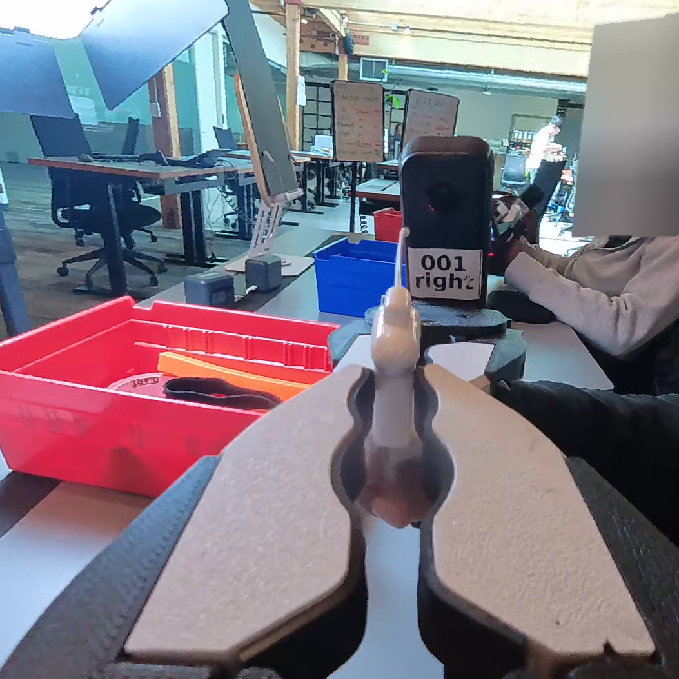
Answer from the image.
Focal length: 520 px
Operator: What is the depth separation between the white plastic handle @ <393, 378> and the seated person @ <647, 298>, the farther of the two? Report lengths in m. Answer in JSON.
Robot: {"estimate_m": 0.790}
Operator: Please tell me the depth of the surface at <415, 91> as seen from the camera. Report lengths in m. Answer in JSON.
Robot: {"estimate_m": 2.429}
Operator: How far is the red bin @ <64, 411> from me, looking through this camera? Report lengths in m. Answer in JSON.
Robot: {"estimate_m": 0.413}
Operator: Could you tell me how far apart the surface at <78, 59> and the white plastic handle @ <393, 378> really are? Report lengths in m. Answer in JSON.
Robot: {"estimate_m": 6.581}
